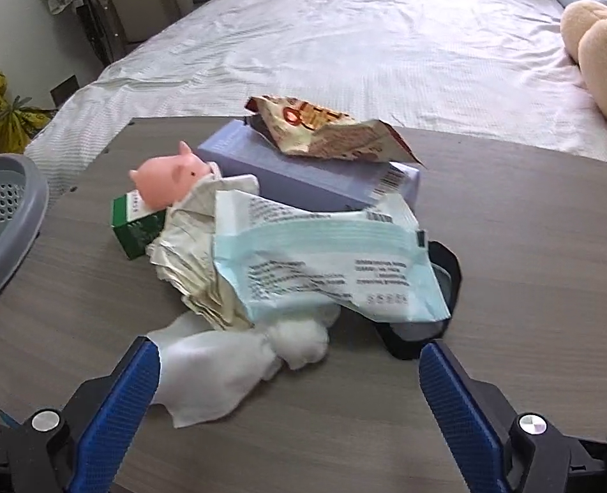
Relative to the camera, is the spot at pixel column 492, row 402 nearer than the torn snack bag at column 329, row 132?
A) No
B) Yes
B) Yes
Please tell me the depth of the green box at column 134, row 228 as seen from the camera.
A) 23.4 cm
B) 43.8 cm
A) 23.4 cm
What is the distance between the camera and the spot at pixel column 140, row 66?
A) 116.8 cm
B) 73.5 cm
B) 73.5 cm
Quick one: depth of the light blue wrapper at column 329, row 266?
A) 16.7 cm
B) 4.3 cm
C) 8.5 cm
D) 32.9 cm
A) 16.7 cm
Between the spot at pixel column 54, row 342 and the white tissue at column 218, row 373, which is at greater depth?
A) the spot at pixel column 54, row 342
B) the white tissue at column 218, row 373
A) the spot at pixel column 54, row 342
